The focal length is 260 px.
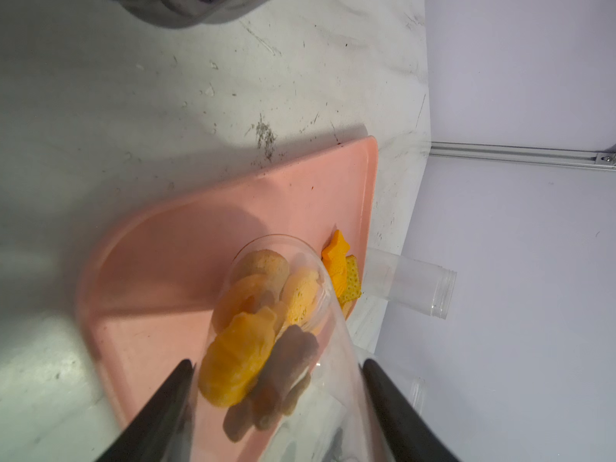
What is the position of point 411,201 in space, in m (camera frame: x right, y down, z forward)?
(0.270, -0.075, 0.726)

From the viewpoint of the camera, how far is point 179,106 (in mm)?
105

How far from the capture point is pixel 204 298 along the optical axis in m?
0.138

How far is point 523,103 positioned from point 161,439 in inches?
30.34

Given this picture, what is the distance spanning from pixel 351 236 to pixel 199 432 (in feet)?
0.939

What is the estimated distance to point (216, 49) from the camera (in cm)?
11.5

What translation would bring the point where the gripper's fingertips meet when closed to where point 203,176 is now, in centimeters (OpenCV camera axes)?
(-4.2, -7.5, 2.8)

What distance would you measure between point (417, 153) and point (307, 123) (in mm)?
521

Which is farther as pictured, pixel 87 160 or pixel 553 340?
pixel 553 340

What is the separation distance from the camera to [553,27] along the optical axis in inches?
16.59

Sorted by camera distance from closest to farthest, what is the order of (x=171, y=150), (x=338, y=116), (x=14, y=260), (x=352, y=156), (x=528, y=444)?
(x=14, y=260)
(x=171, y=150)
(x=338, y=116)
(x=352, y=156)
(x=528, y=444)

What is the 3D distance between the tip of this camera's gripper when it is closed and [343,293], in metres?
0.207

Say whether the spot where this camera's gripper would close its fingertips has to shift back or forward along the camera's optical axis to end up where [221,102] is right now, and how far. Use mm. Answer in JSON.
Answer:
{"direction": "forward", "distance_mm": 28}

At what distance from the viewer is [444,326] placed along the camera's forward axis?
76.8cm

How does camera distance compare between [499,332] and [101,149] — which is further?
[499,332]

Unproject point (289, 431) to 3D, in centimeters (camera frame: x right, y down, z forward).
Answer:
(-0.5, 4.4, 6.1)

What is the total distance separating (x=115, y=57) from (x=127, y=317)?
92 mm

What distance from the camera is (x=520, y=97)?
0.573 metres

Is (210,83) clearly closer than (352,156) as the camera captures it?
Yes

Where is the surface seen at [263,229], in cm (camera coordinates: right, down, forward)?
(-3.1, -0.1, 17.1)

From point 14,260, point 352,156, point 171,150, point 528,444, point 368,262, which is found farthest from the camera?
point 528,444

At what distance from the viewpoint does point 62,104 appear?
0.072 metres

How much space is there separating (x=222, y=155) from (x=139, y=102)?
0.045 metres

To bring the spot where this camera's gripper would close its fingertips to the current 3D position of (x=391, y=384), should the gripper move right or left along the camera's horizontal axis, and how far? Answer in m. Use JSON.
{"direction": "right", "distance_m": 0.036}

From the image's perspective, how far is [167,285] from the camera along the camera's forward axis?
4.52 inches

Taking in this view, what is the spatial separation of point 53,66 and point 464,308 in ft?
2.890

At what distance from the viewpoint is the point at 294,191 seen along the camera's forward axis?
0.195 metres
